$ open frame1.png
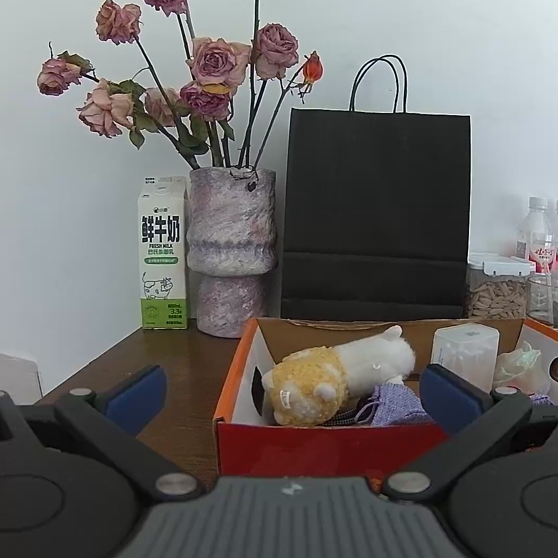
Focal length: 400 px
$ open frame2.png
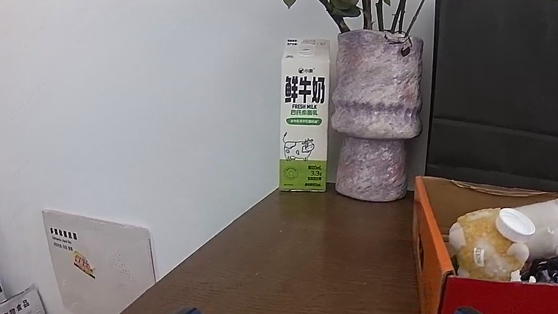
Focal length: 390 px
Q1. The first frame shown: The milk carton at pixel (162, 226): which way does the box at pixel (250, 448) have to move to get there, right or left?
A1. left

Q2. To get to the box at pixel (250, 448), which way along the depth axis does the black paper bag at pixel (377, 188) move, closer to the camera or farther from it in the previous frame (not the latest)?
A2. closer

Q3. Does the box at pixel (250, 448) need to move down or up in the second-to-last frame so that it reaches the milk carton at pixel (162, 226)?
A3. up

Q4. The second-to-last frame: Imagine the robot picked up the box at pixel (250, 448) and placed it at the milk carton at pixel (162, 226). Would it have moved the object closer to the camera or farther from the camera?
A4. farther

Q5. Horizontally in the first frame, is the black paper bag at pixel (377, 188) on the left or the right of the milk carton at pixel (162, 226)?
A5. right

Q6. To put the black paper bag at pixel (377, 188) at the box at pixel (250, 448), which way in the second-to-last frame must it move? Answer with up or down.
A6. down

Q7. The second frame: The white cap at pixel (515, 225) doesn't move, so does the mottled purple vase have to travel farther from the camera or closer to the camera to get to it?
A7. closer

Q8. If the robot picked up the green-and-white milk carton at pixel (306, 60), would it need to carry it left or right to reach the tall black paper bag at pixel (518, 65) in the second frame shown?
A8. right

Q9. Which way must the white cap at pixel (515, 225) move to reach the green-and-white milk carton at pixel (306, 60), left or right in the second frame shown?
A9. left

